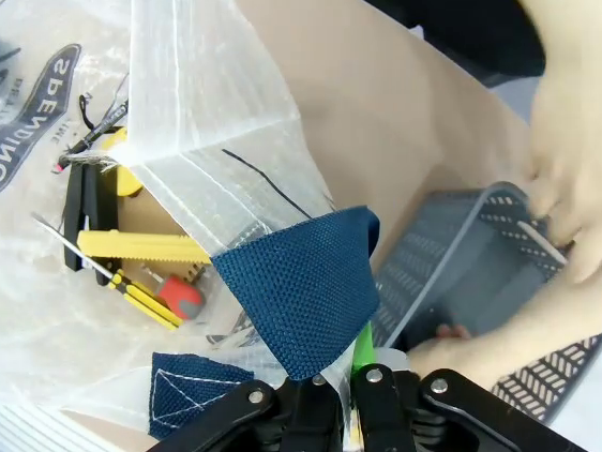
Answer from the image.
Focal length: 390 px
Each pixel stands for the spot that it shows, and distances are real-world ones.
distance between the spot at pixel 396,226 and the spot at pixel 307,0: 25.5 cm.
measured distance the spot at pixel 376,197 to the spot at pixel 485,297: 16.2 cm.
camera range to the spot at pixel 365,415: 8.8 cm.
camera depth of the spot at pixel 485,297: 38.5 cm.
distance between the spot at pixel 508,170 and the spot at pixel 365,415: 38.4 cm.
